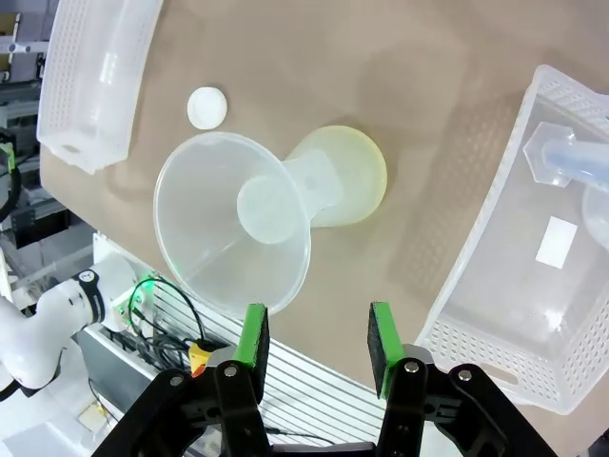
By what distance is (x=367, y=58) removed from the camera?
0.316 meters

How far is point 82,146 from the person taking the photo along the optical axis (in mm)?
467

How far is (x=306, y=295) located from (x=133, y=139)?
1.125 feet

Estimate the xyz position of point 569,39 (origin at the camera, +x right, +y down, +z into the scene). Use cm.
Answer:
(26.1, -19.2, 22.9)

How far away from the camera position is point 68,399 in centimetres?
193.1

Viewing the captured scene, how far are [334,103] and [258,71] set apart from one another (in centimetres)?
9.9

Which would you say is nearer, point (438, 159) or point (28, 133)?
point (438, 159)

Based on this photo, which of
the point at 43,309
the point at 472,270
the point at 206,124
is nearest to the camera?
the point at 472,270

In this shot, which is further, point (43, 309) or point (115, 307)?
point (115, 307)

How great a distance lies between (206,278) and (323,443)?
676mm

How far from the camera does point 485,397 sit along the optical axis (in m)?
0.083

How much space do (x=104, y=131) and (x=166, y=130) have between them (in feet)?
0.303

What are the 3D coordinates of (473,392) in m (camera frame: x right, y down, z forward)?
(0.050, 0.047, 0.086)

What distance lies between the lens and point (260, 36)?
349 millimetres

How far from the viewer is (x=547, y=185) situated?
0.929ft

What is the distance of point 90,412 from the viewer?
200.4cm

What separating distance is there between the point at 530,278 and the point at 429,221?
0.131 metres

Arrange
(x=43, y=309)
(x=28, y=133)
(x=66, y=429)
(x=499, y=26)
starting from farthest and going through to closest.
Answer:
(x=28, y=133) → (x=66, y=429) → (x=43, y=309) → (x=499, y=26)

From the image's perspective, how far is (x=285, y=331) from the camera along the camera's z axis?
1.487 feet

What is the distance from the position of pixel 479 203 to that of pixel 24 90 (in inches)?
77.37

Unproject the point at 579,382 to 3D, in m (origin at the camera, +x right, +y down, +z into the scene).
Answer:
(0.297, 0.162, 0.264)

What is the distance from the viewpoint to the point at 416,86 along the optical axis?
307mm
